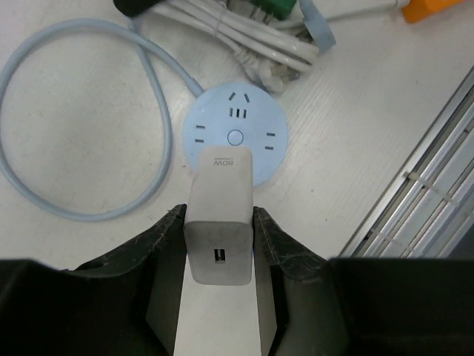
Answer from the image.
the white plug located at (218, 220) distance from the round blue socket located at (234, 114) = 16.2 cm
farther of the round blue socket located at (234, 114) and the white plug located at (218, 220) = the round blue socket
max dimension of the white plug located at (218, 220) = 7.5 cm
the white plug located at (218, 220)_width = 2.9 cm
